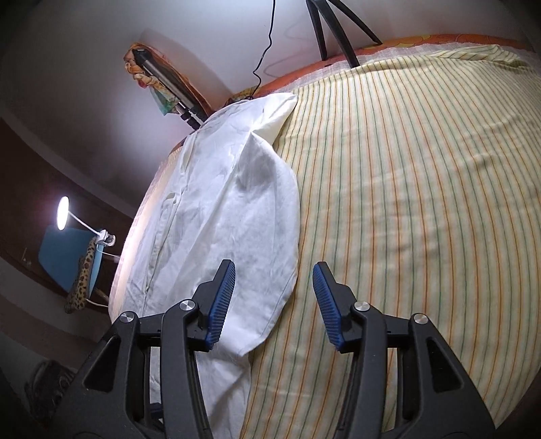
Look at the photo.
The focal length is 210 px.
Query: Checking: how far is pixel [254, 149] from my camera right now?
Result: roughly 229mm
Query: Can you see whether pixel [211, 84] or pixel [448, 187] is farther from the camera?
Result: pixel [211, 84]
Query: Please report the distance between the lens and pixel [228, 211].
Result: roughly 221mm
